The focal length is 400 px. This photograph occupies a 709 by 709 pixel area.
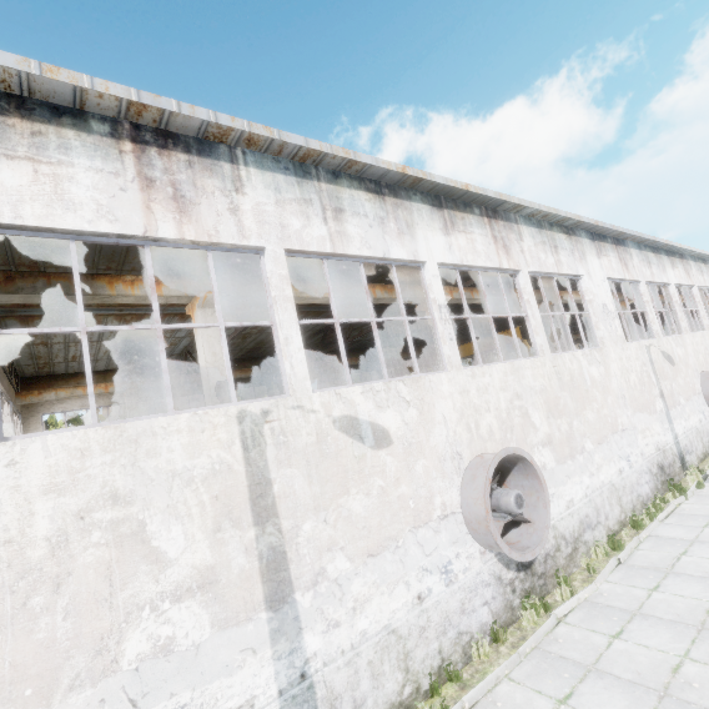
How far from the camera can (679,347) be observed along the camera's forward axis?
61.7ft

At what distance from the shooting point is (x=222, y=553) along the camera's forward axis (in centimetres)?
532

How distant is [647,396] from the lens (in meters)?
15.2

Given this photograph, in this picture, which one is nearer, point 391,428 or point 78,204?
point 78,204

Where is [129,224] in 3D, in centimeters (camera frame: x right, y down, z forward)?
(-323, -186, 567)

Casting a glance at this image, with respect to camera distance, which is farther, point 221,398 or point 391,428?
point 221,398

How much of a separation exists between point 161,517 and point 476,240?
31.9 feet

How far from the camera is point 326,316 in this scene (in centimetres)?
2060

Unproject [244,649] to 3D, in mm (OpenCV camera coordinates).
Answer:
(-1470, 3920, 5177)

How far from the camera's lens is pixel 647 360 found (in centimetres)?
1609

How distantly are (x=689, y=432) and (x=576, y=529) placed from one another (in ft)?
34.8

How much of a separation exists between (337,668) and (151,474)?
4.00 metres

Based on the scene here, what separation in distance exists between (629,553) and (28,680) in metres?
12.3

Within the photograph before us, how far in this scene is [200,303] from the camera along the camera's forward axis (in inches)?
348

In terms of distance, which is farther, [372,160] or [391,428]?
[372,160]

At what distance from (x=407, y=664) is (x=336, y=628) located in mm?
1619

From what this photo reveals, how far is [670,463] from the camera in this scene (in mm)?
14995

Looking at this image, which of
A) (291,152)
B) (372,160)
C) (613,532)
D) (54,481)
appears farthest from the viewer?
(613,532)

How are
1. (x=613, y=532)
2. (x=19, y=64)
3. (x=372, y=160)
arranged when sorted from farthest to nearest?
1. (x=613, y=532)
2. (x=372, y=160)
3. (x=19, y=64)

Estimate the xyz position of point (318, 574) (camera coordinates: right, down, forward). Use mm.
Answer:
(-551, 3382, 6038)

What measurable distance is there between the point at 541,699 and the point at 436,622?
1799 millimetres

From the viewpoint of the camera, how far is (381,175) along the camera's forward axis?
895 centimetres

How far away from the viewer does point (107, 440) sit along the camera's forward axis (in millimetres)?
4871
